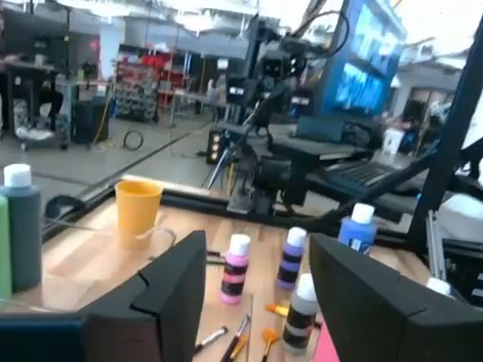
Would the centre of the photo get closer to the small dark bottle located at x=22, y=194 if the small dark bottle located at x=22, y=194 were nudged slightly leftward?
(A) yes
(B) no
B
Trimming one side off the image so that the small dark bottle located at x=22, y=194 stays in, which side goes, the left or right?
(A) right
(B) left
A
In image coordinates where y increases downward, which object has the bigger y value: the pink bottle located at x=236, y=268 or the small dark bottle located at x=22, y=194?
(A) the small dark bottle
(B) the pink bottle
B
